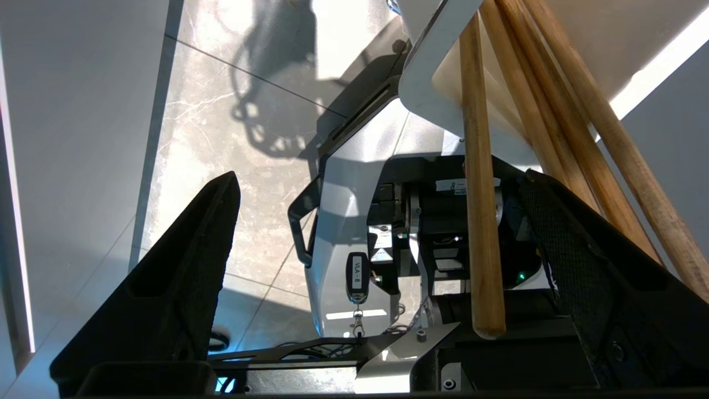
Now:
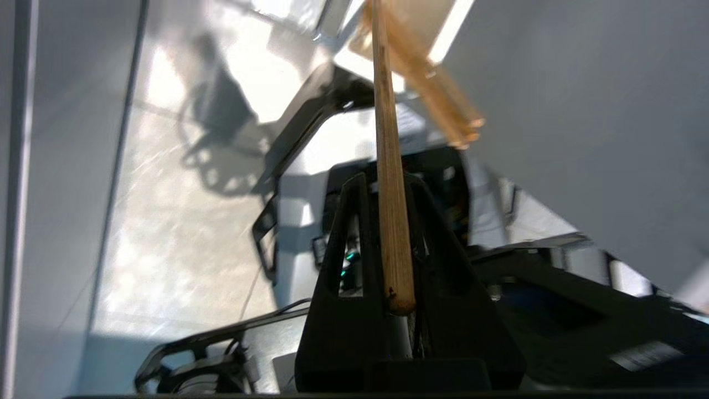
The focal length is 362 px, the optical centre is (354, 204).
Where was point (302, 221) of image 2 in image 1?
[346, 213]
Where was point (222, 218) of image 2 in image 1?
[267, 177]
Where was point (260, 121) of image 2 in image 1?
[319, 76]
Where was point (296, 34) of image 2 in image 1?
out of view
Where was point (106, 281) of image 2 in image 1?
[151, 221]
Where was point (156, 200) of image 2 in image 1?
[200, 149]
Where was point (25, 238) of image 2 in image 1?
[25, 210]
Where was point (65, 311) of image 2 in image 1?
[99, 257]
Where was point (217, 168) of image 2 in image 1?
[264, 126]
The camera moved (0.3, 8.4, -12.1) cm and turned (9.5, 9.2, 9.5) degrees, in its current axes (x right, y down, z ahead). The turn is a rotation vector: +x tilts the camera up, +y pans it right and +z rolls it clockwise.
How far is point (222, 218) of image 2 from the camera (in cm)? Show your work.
Match in image 1: (267, 177)
Lens distortion: small
Corrected for the turn = (267, 177) rotated by (-9.5, -9.2, -9.5) degrees = (204, 258)
Disparity in y = 258 - 218 = 40 px
Pixels from centre = 258 - 204 = 54 px
Depth = (focal length * move down - pixels from centre * move ahead) / disparity = (362 * 8.4 - 54 * (-12.1)) / 40 = (3040.8 - (-653.4)) / 40 = 3694.2 / 40 = 92.4 cm
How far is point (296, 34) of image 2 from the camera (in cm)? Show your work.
Match in image 1: out of view, so can't triangulate
Depth by eye ~ 75.4 cm
